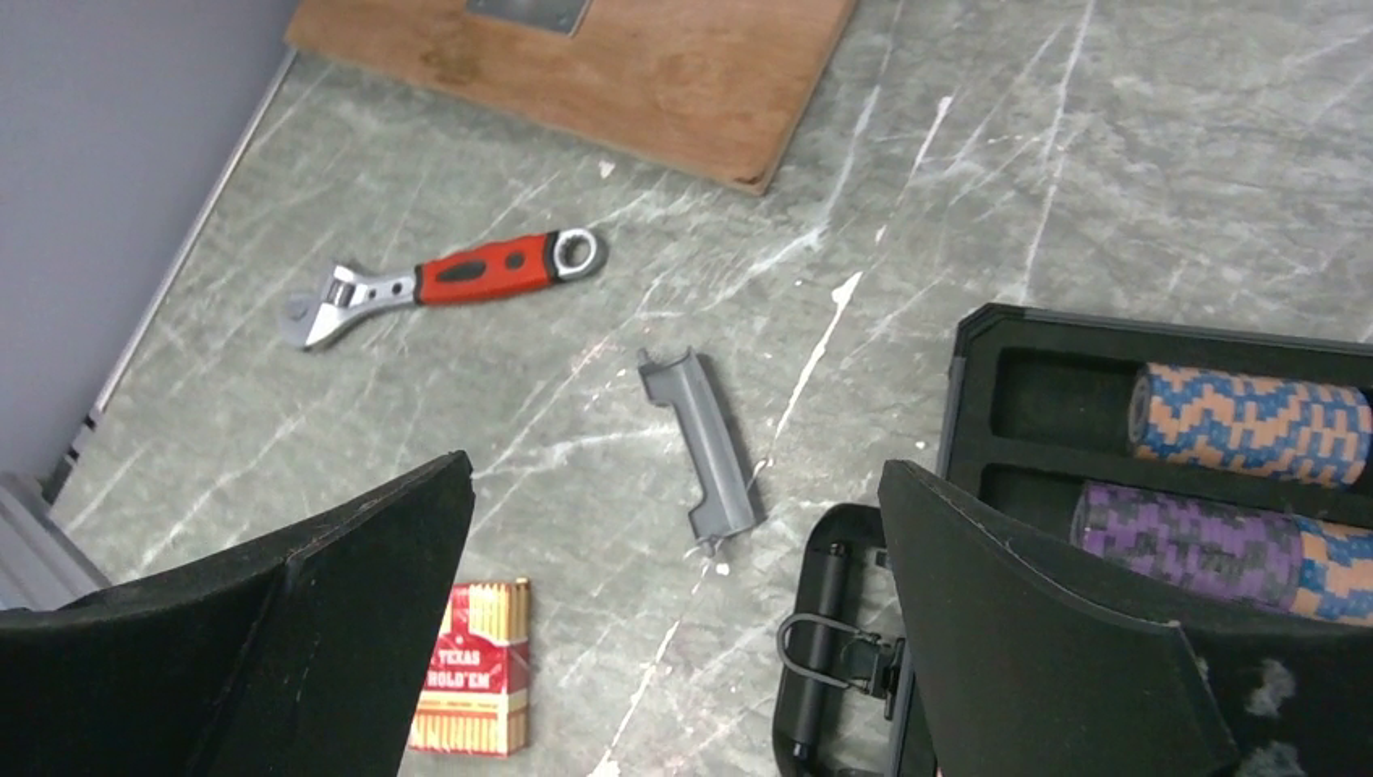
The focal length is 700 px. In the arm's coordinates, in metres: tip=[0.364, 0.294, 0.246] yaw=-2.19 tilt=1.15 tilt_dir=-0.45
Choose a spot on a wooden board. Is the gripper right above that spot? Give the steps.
Wooden board: at (679, 80)
Going straight down, the gripper lands at: (836, 524)
Error right in the image ≈ -0.084 m
Error up in the image ≈ 0.269 m
Image right, in the arm's axes = (cos(yaw), sin(yaw)) = (cos(-2.19), sin(-2.19)) = (-0.580, -0.814)
Image up, in the arm's axes = (-sin(yaw), cos(yaw)) = (0.814, -0.580)
Move = error right × image right + error up × image up = -0.084 × (-0.580, -0.814) + 0.269 × (0.814, -0.580) = (0.268, -0.088) m
New position = tip + move = (0.364, 0.294) + (0.268, -0.088) = (0.632, 0.206) m
Length of the move = √(0.268² + (-0.088)²) = 0.282 m
Lined up (within 0.02 m)? 0.282 ≥ 0.02, so no
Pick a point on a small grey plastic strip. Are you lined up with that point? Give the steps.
Small grey plastic strip: at (679, 389)
Going straight down, the gripper lands at: (836, 524)
Error right in the image ≈ -0.087 m
Error up in the image ≈ 0.077 m
Image right, in the arm's axes = (cos(yaw), sin(yaw)) = (cos(-2.19), sin(-2.19)) = (-0.580, -0.814)
Image up, in the arm's axes = (-sin(yaw), cos(yaw)) = (0.814, -0.580)
Move = error right × image right + error up × image up = -0.087 × (-0.580, -0.814) + 0.077 × (0.814, -0.580) = (0.113, 0.026) m
New position = tip + move = (0.364, 0.294) + (0.113, 0.026) = (0.477, 0.320) m
Length of the move = √(0.113² + 0.026²) = 0.116 m
Lined up (within 0.02 m)? 0.116 ≥ 0.02, so no
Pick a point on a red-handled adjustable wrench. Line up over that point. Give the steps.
Red-handled adjustable wrench: at (493, 271)
Going straight down, the gripper lands at: (836, 524)
Error right in the image ≈ -0.209 m
Error up in the image ≈ 0.161 m
Image right, in the arm's axes = (cos(yaw), sin(yaw)) = (cos(-2.19), sin(-2.19)) = (-0.580, -0.814)
Image up, in the arm's axes = (-sin(yaw), cos(yaw)) = (0.814, -0.580)
Move = error right × image right + error up × image up = -0.209 × (-0.580, -0.814) + 0.161 × (0.814, -0.580) = (0.252, 0.077) m
New position = tip + move = (0.364, 0.294) + (0.252, 0.077) = (0.616, 0.371) m
Length of the move = √(0.252² + 0.077²) = 0.264 m
Already lined up (within 0.02 m)? 0.264 ≥ 0.02, so no
